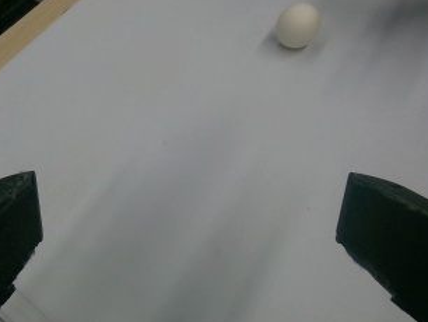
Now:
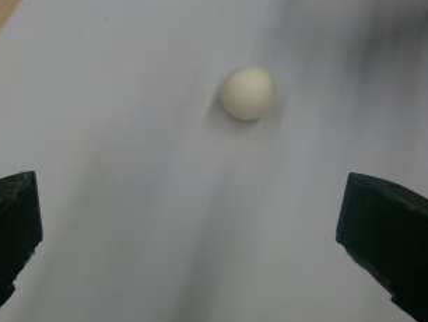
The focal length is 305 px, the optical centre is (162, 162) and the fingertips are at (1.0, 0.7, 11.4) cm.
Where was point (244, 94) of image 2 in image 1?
[294, 25]
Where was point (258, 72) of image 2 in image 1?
[307, 7]
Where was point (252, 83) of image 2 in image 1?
[301, 15]
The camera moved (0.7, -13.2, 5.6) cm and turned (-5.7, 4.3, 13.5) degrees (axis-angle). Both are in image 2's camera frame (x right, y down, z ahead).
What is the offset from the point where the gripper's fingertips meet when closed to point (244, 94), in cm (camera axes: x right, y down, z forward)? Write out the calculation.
Match in image 1: (294, 25)
Lens distortion: small
With the camera's turn undone = (294, 25) rotated by (5.7, -4.3, -13.5) degrees = (235, -35)
Disparity in y = -35 - 94 = -129 px
Pixels from centre = -35 - 162 = -197 px
Depth = (focal length * move down - pixels from centre * move ahead) / disparity = (305 * (-13.2) - (-197) * 5.6) / (-129) = (-4026 - (-1103.2)) / (-129) = -2922.8 / (-129) = 22.7 cm
Right of the camera = (x - centre x) * depth / focal length = (244 - 162) * 22.7 / 305 = 6.1 cm
Down from the camera = (y - centre y) * depth / focal length = (94 - 162) * 22.7 / 305 = -5.1 cm
From the fingertips = (right, down, depth) - fingertips = (6.1, -5.1, 22.7) - (1.0, 0.7, 11.4) = (5.1, -5.8, 11.3) cm
Between the fingers? no
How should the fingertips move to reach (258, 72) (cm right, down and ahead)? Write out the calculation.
Match in image 1: (307, 7)
Lens distortion: small
With the camera's turn undone = (307, 7) rotated by (5.7, -4.3, -13.5) degrees = (244, -57)
Disparity in y = -57 - 72 = -129 px
Pixels from centre = -57 - 162 = -219 px
Depth = (focal length * move down - pixels from centre * move ahead) / disparity = (305 * (-13.2) - (-219) * 5.6) / (-129) = (-4026 - (-1226.4)) / (-129) = -2799.6 / (-129) = 21.7 cm
Right of the camera = (x - centre x) * depth / focal length = (258 - 162) * 21.7 / 305 = 6.8 cm
Down from the camera = (y - centre y) * depth / focal length = (72 - 162) * 21.7 / 305 = -6.4 cm
From the fingertips = (right, down, depth) - fingertips = (6.8, -6.4, 21.7) - (1.0, 0.7, 11.4) = (5.8, -7.1, 10.3) cm
Between the fingers? no
